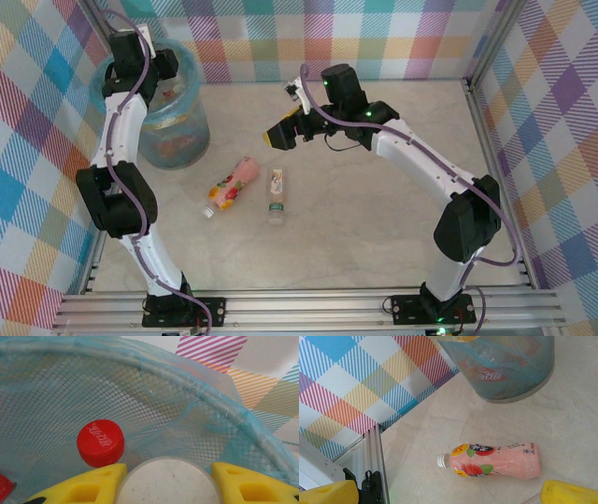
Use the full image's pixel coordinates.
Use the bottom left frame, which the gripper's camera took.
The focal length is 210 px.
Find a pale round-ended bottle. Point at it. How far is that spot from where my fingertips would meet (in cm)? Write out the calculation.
Where the fingertips would meet: pixel (169, 474), depth ≈ 9.3 cm
Pale round-ended bottle: pixel (167, 495), depth ≈ 6.4 cm
Ahead = object depth − fingertip depth = 6.4 − 9.3 = -2.9 cm
Right of the fingertips ≈ -0.1 cm
Down from the fingertips ≈ -0.4 cm
Distance = √(ahead² + right² + down²) = √((-2.9)² + (-0.1)² + (-0.4)²) = 2.9 cm
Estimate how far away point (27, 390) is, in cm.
12.8
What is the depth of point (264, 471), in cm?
11.6
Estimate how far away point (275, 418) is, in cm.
41.5
